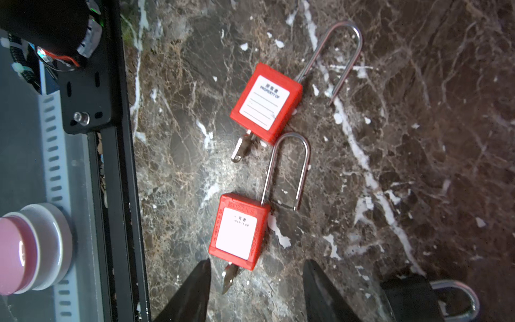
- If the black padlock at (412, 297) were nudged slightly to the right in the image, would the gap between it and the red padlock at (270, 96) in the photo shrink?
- no
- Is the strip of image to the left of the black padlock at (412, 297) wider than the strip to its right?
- yes
